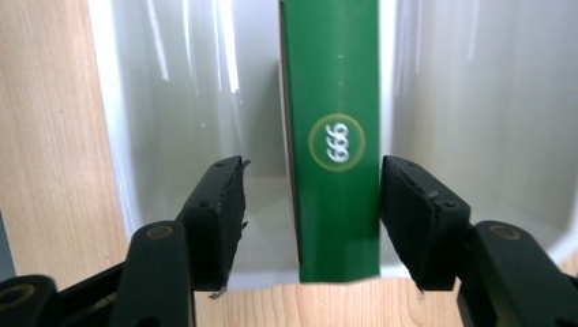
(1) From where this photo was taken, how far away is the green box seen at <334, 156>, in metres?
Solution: 0.095 meters
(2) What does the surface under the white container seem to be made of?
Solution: Light-coloured wood
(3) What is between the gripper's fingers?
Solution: A long green box is between the gripper's black fingers.
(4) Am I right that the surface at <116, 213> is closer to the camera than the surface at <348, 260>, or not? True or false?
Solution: false
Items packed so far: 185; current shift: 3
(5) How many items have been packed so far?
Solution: So far, 185 items have been packed.
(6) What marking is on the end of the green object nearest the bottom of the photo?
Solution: A white looping logo in a yellowish circle
